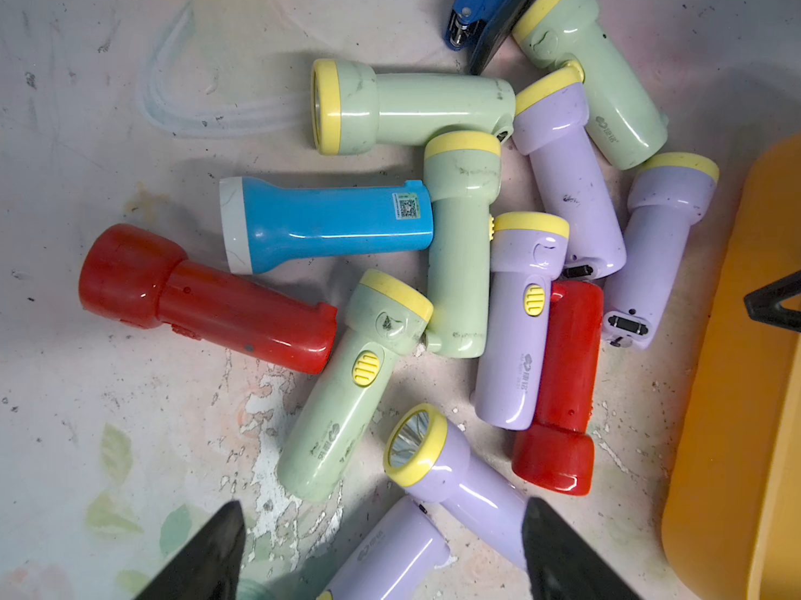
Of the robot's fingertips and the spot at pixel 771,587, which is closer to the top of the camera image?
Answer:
the robot's fingertips
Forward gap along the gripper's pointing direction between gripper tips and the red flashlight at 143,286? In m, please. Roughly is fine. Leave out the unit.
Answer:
0.10
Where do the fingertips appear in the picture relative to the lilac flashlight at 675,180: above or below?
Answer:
below
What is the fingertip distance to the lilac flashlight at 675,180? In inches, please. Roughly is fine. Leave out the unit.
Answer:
10
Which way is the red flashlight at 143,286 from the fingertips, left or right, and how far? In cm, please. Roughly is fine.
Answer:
left: 12
